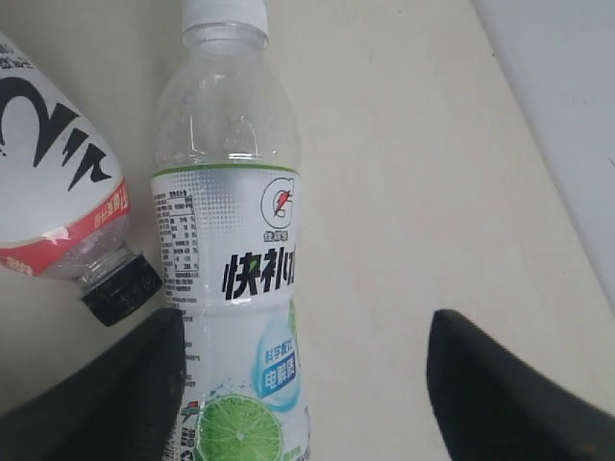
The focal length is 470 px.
distance from the black cap at [122, 289] to the white-capped lime-label bottle at [235, 279]: 4.8 centimeters
the black cap at [122, 289] z distance from camera: 19.9 centimeters
farther target (the white-capped lime-label bottle at [235, 279], the surface at [332, 333]): the surface at [332, 333]
